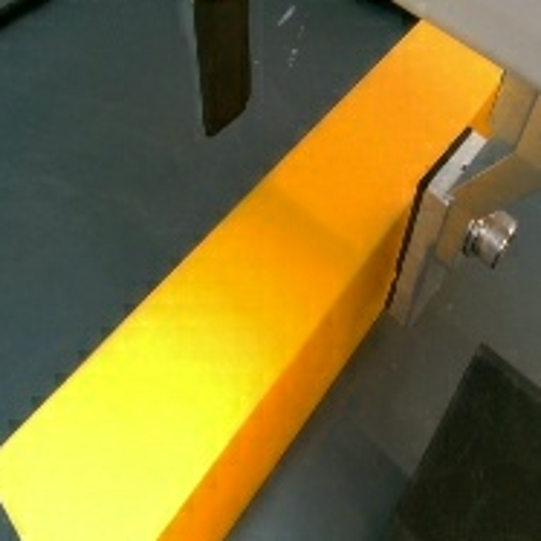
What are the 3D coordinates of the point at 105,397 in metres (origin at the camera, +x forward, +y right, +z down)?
(0.103, -0.037, 0.022)

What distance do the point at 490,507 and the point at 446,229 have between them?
0.165ft

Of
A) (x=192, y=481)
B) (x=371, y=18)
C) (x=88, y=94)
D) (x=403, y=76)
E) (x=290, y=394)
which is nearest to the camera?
(x=192, y=481)

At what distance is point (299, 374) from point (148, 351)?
0.121ft

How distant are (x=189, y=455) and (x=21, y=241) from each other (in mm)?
121

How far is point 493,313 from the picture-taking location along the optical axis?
15.4cm

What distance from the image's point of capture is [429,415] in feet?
0.45

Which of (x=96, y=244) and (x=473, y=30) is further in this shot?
(x=96, y=244)

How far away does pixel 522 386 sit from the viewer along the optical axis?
100mm

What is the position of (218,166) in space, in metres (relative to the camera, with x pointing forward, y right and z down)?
(0.194, -0.022, -0.033)

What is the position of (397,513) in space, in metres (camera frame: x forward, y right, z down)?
(0.116, 0.033, 0.048)

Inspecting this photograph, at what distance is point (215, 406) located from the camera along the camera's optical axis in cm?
10.1

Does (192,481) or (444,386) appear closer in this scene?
(192,481)

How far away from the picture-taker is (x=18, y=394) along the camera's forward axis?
5.73 inches

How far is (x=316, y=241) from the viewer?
123mm

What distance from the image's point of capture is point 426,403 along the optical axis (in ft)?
0.46

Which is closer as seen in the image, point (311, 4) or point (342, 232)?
point (342, 232)

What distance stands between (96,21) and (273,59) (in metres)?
0.10

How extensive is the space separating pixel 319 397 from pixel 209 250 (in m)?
0.05

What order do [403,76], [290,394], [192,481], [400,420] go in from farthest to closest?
[403,76]
[400,420]
[290,394]
[192,481]

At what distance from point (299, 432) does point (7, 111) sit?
18.3cm

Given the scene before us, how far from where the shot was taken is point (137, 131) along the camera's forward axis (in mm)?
208

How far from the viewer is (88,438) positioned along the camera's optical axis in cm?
9.8
